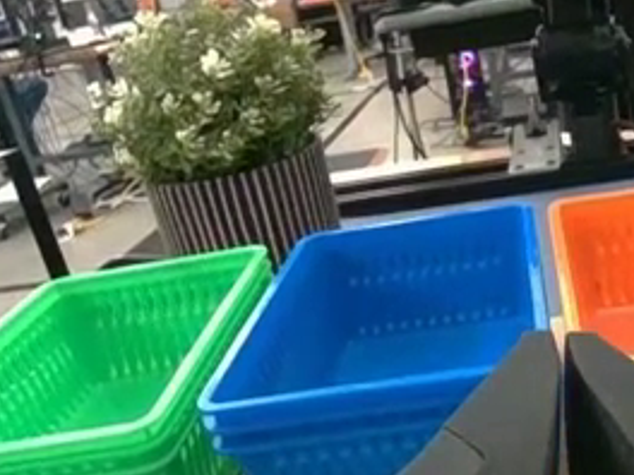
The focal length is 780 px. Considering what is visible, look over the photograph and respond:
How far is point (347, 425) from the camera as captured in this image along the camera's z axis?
275mm

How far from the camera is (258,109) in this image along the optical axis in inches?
21.84

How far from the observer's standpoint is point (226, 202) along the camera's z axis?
57.0cm

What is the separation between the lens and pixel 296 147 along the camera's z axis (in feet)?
1.892

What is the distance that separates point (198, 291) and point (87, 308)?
0.078 meters

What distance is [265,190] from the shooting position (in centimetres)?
57.1

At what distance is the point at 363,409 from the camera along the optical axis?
0.269 metres

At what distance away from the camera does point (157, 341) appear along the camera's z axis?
0.551m

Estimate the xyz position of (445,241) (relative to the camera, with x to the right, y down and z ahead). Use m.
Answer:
(0.075, 0.002, 0.446)

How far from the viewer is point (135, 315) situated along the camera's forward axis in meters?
0.551

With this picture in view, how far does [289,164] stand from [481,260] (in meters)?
0.185

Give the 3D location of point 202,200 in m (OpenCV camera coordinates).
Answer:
(-0.075, -0.026, 0.572)

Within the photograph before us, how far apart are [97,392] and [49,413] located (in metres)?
0.039

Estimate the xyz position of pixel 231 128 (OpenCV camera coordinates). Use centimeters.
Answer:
(-5.5, -7.5, 55.6)

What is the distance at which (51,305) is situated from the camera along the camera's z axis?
0.545 metres

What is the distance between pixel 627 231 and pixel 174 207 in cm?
32.4
